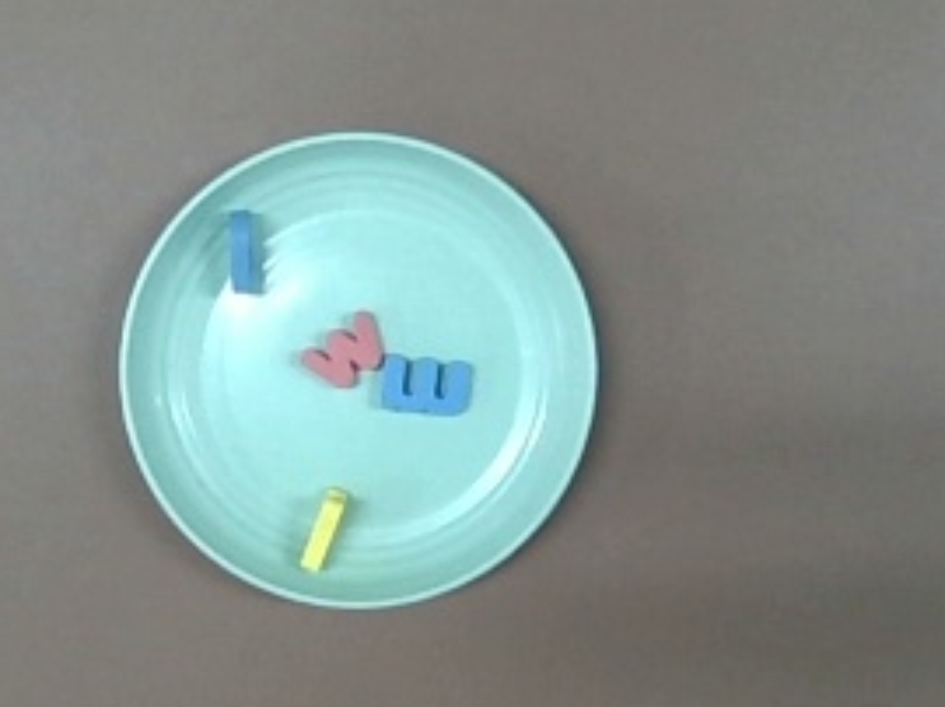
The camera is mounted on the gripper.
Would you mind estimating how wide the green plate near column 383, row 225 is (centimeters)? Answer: My estimate is 20.0 cm.
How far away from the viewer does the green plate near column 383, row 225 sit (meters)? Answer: About 0.581 m from the camera.
